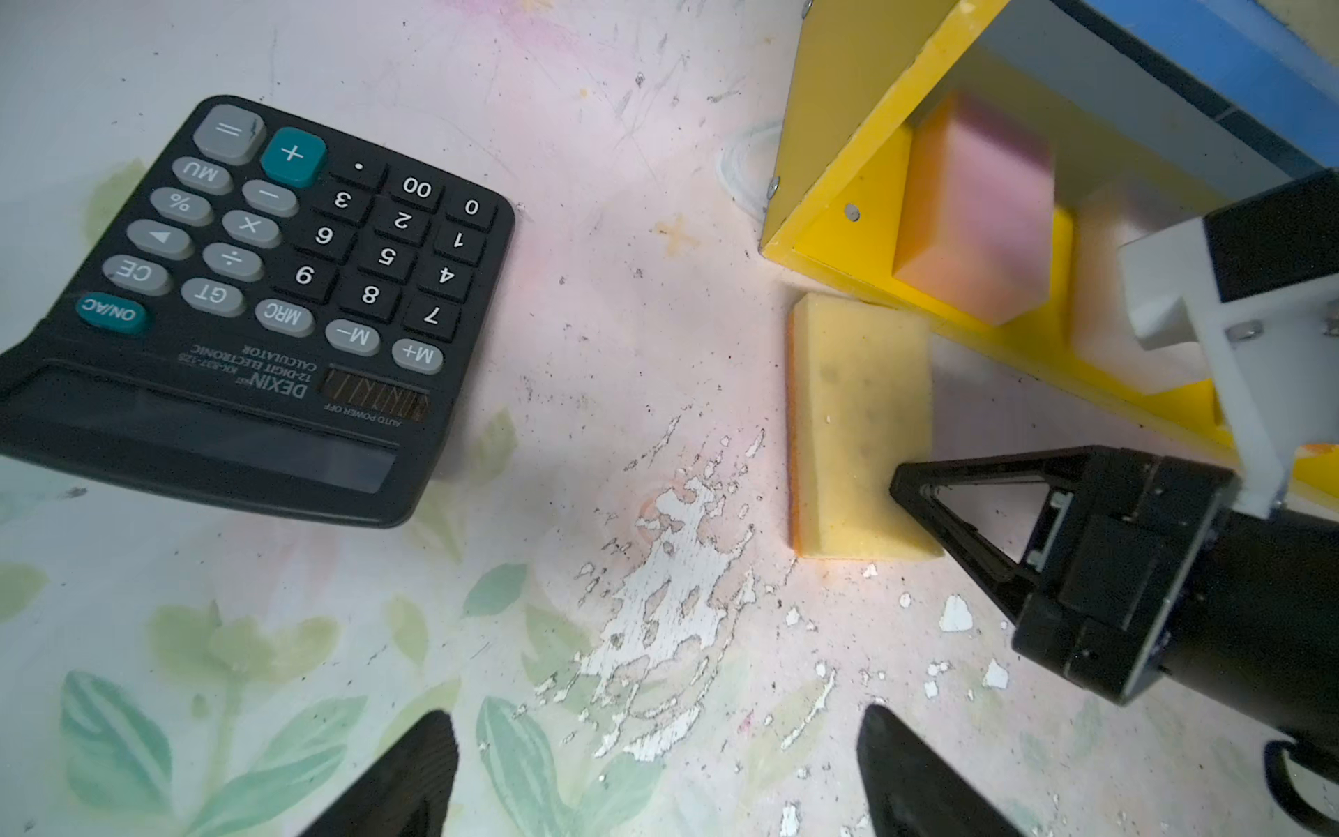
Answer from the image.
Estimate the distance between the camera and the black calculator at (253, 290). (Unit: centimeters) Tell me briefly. Looks like 16.1 cm.
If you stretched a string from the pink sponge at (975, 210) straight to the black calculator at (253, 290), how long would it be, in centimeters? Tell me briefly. That's roughly 31.4 cm.
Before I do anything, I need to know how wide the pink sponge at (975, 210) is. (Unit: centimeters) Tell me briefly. It measures about 7.6 cm.
